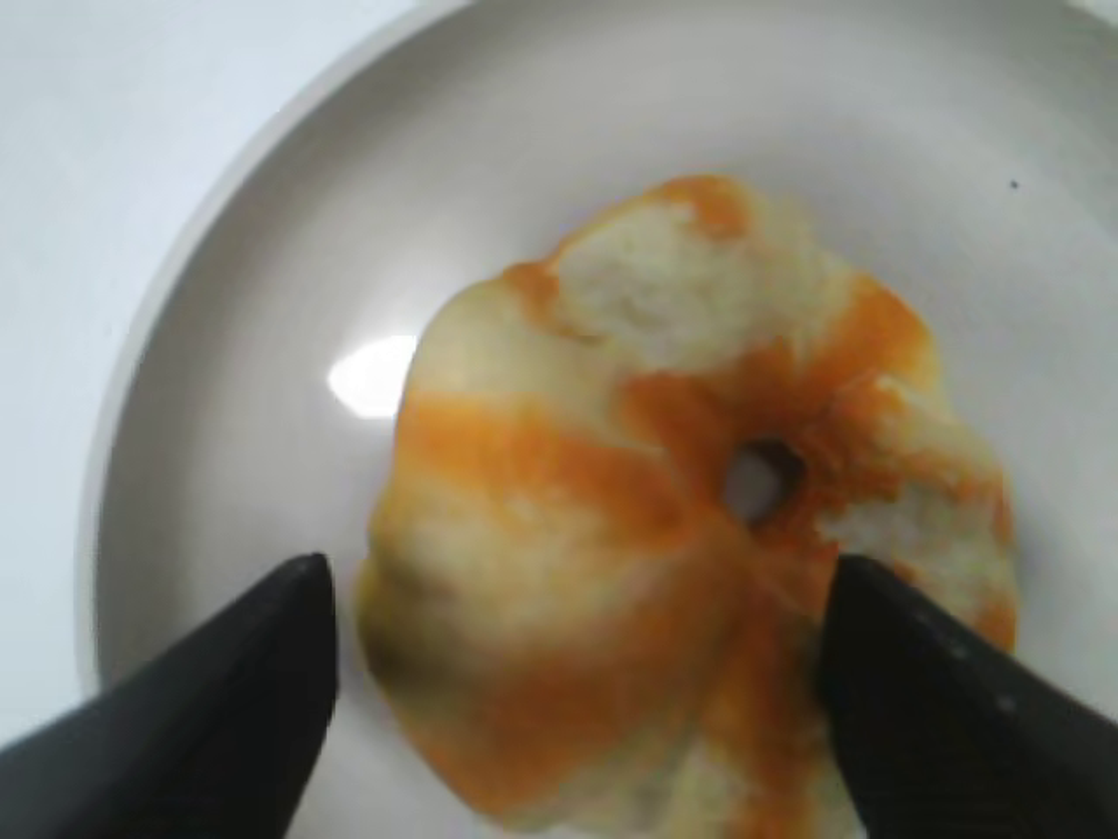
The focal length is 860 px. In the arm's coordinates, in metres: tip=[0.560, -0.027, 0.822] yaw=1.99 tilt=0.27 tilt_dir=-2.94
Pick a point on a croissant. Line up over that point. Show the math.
Croissant: pixel (664, 507)
Going straight down, the gripper lands at: (575, 617)
Offset right in the picture ≈ 0.013 m
Offset up in the picture ≈ 0.014 m
Picture right, in the arm's axes = (cos(yaw), sin(yaw)) = (cos(1.99), sin(1.99)) = (-0.407, 0.913)
Picture up, in the arm's axes = (-sin(yaw), cos(yaw)) = (-0.913, -0.407)
Move = offset right × picture right + offset up × picture up = 0.013 × (-0.407, 0.913) + 0.014 × (-0.913, -0.407) = (-0.018, 0.006) m
New position = tip + move = (0.560, -0.027) + (-0.018, 0.006) = (0.542, -0.021) m
Length of the move = √((-0.018)² + 0.006²) = 0.019 m
Lined up before the move (within 0.02 m)? 0.019 < 0.02, so yes
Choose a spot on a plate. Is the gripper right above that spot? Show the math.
Plate: pixel (247, 350)
Going straight down, the gripper lands at: (575, 617)
Offset right in the picture ≈ -0.053 m
Offset up in the picture ≈ 0.035 m
Picture right, in the arm's axes = (cos(yaw), sin(yaw)) = (cos(1.99), sin(1.99)) = (-0.407, 0.913)
Picture up, in the arm's axes = (-sin(yaw), cos(yaw)) = (-0.913, -0.407)
Move = offset right × picture right + offset up × picture up = -0.053 × (-0.407, 0.913) + 0.035 × (-0.913, -0.407) = (-0.010, -0.063) m
New position = tip + move = (0.560, -0.027) + (-0.010, -0.063) = (0.550, -0.090) m
Length of the move = √((-0.010)² + (-0.063)²) = 0.064 m
Lined up (within 0.02 m)? 0.064 ≥ 0.02, so no
